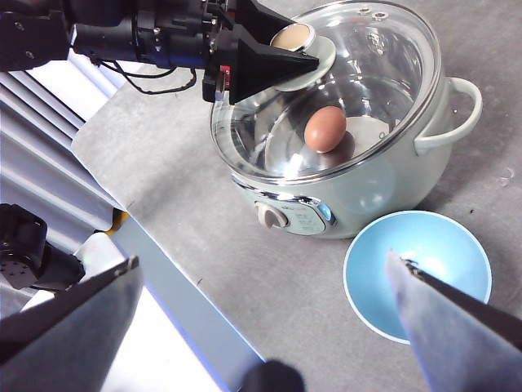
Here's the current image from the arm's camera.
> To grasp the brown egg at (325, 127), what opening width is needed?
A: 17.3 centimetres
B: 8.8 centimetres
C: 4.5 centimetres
C
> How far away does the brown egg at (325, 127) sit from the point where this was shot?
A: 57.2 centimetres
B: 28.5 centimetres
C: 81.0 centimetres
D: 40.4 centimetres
D
